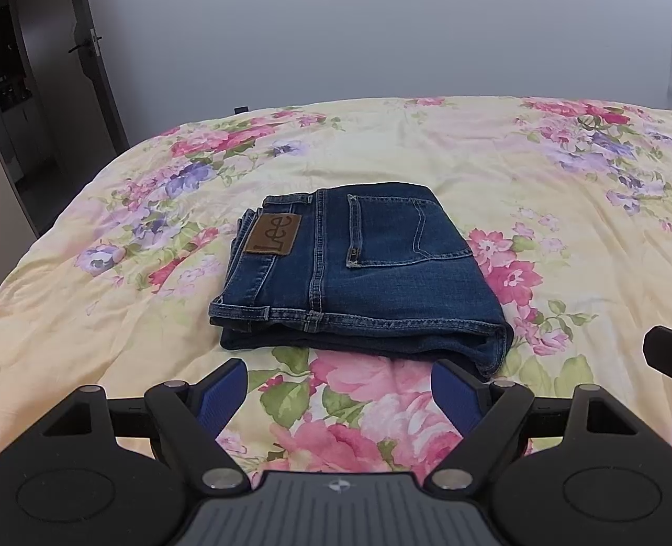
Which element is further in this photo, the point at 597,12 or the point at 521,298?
the point at 597,12

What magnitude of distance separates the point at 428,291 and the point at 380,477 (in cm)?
30.0

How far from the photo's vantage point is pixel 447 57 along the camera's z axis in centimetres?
168.9

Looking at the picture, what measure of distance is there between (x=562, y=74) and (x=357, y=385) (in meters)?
2.07

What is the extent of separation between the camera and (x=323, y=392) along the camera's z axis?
317mm

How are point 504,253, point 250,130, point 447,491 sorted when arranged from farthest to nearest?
point 250,130 → point 504,253 → point 447,491

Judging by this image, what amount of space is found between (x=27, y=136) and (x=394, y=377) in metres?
4.79

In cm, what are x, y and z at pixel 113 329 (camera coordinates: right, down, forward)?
(-25.6, 6.4, 39.3)

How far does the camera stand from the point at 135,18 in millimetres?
1726

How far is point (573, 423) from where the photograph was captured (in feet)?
0.24

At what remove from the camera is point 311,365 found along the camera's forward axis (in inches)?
13.43

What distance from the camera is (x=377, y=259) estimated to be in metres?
0.39

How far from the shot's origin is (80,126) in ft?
6.38

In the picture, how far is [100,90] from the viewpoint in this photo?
1.74m

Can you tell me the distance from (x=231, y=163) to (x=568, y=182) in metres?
0.59

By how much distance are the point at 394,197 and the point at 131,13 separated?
2300 mm

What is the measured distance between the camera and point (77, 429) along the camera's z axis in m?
0.08

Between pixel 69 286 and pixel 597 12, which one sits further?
pixel 597 12

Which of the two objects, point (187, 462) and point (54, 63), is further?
point (54, 63)

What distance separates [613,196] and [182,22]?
2.22m

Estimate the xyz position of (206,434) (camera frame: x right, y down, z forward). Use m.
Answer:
(-0.027, 0.034, 0.074)

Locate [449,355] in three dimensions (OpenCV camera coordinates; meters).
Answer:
(0.099, 0.072, 0.326)

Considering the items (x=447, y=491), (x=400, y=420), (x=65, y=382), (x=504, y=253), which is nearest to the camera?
(x=447, y=491)
